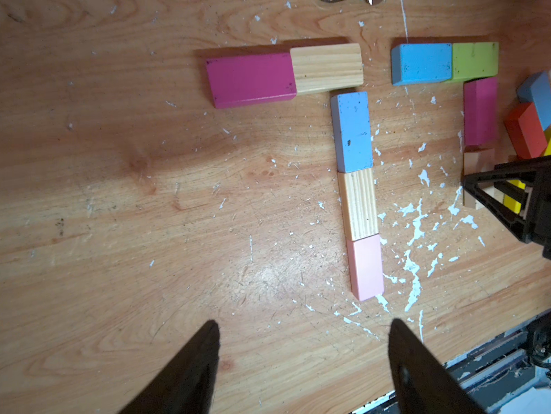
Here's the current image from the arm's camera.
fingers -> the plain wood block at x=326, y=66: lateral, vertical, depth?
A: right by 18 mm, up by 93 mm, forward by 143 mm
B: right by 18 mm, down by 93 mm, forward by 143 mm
A

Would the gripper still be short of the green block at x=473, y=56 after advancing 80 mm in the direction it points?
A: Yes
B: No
A

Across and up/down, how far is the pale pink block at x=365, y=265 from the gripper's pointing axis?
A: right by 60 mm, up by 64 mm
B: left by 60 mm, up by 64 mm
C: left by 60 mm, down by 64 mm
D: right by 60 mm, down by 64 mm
D

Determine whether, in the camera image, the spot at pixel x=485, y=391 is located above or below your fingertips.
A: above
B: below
B

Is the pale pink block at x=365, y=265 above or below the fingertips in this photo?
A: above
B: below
A

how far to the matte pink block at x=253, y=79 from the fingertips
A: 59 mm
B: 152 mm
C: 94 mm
B

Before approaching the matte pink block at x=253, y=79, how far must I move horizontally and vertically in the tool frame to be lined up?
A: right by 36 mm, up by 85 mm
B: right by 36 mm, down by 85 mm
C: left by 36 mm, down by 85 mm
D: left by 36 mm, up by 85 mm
D

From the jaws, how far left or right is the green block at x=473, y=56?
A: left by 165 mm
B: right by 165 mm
B

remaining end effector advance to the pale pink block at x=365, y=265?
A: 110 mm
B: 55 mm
A

